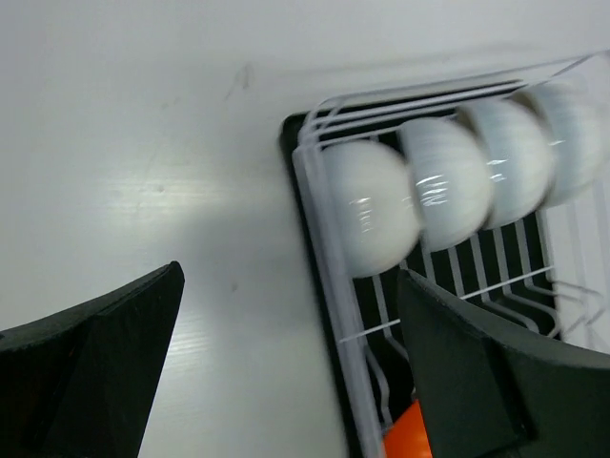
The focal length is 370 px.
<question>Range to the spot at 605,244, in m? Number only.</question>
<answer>0.530</answer>
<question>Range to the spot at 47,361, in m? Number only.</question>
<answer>0.072</answer>
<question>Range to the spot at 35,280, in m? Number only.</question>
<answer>0.339</answer>
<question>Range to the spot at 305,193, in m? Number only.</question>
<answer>0.363</answer>
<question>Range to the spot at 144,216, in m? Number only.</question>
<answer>0.362</answer>
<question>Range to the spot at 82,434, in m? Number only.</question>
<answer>0.085</answer>
